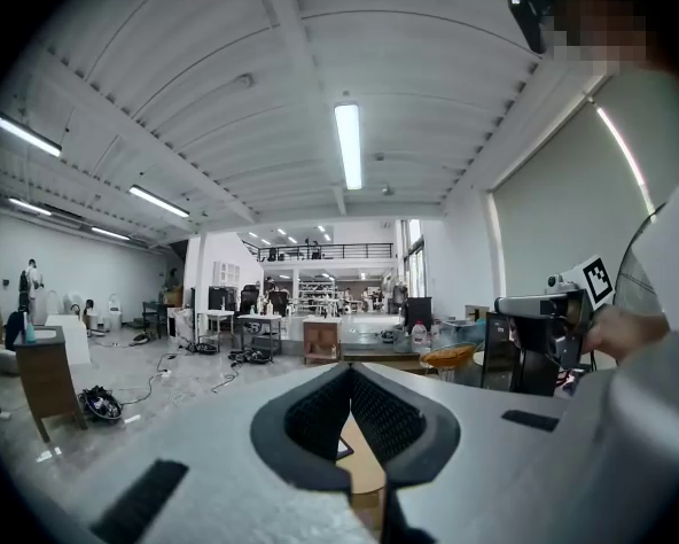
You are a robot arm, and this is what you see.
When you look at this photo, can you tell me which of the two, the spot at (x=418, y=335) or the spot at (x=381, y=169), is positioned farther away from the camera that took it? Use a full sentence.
Of the spot at (x=418, y=335) and the spot at (x=381, y=169), the one sitting further away is the spot at (x=418, y=335).
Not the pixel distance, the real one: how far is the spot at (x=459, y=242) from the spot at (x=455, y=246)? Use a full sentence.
Measured in 3D, the distance from the spot at (x=459, y=242) to the spot at (x=455, y=246) is 0.13 metres.
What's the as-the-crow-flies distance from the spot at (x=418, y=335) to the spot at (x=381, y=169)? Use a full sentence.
A straight line from the spot at (x=418, y=335) to the spot at (x=381, y=169) would be 2.62 metres long.
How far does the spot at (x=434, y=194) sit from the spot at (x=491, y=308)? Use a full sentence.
The vector from the spot at (x=491, y=308) to the spot at (x=434, y=194) has a length of 2.05 metres.
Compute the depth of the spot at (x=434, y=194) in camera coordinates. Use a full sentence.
Looking through the camera, the spot at (x=434, y=194) is about 2.62 metres away.
